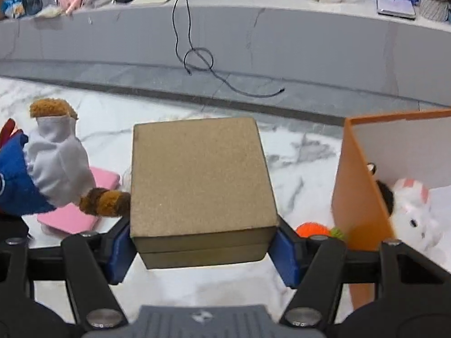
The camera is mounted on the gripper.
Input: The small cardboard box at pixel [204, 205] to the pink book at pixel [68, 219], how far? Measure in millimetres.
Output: 295 millimeters
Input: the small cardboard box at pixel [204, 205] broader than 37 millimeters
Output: yes
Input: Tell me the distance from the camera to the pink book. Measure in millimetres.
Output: 359 millimeters
